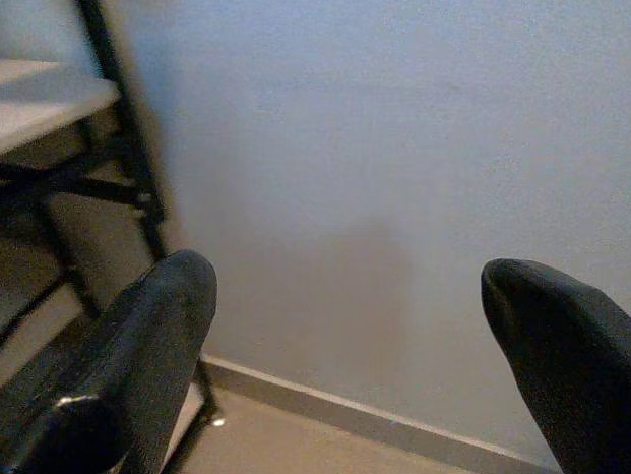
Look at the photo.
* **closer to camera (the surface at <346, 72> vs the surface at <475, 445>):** surface at <346, 72>
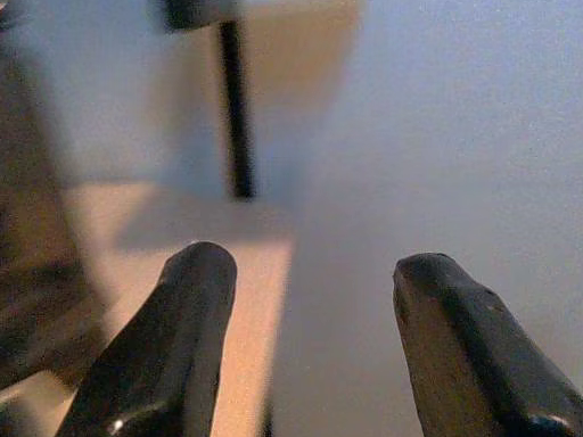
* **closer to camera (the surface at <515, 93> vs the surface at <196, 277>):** surface at <196, 277>
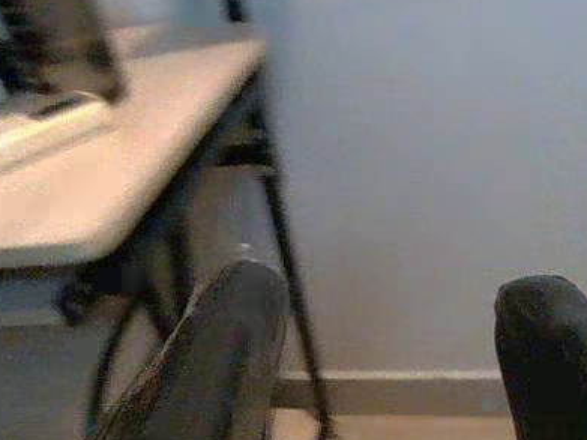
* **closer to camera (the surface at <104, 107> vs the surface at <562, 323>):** surface at <562, 323>
